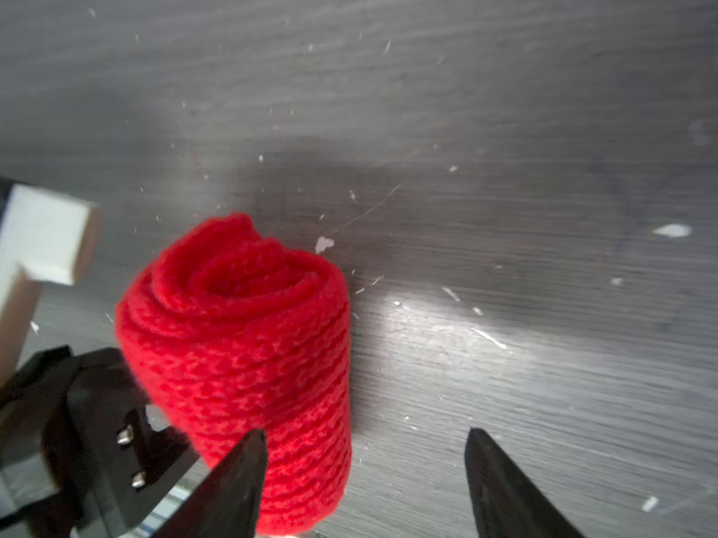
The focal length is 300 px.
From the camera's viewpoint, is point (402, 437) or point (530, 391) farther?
point (402, 437)

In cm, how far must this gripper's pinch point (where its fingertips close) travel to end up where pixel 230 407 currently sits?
4.7

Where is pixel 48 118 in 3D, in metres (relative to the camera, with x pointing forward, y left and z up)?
(0.197, 0.190, 0.086)

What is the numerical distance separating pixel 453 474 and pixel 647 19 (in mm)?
191

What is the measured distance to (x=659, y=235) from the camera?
99 millimetres

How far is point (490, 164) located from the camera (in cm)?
11.3

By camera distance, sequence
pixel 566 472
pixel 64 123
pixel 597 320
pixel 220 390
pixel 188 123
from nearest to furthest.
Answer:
pixel 220 390, pixel 597 320, pixel 566 472, pixel 188 123, pixel 64 123

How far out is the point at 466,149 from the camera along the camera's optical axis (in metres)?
0.12

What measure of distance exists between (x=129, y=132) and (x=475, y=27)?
0.601 feet

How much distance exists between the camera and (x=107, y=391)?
13.1 cm

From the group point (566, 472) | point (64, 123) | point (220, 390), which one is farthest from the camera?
point (64, 123)

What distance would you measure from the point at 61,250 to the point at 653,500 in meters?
0.25

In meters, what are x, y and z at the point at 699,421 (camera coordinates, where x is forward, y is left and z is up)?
(0.109, -0.132, -0.055)

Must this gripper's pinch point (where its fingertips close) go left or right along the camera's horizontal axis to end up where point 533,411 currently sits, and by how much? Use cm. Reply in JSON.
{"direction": "right", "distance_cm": 7.3}

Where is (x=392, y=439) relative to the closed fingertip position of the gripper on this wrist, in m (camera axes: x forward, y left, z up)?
(0.072, -0.013, -0.038)

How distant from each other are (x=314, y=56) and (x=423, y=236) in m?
0.08

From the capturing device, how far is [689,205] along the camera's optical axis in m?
0.09

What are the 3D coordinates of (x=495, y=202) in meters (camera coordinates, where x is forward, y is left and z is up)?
(0.116, -0.054, 0.024)

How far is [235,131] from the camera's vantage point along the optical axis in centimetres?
15.1

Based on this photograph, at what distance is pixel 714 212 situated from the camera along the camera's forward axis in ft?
0.30

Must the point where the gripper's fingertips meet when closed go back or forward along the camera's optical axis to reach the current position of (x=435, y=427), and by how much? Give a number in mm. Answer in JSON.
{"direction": "forward", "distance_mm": 60}

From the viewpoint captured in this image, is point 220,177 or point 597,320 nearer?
point 597,320

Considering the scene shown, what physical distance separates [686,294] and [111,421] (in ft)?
0.74

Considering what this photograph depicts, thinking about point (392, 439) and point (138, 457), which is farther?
point (392, 439)

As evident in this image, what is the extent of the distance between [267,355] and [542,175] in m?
0.11

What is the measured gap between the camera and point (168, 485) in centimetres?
14.7

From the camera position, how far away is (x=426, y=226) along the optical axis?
12.8 centimetres
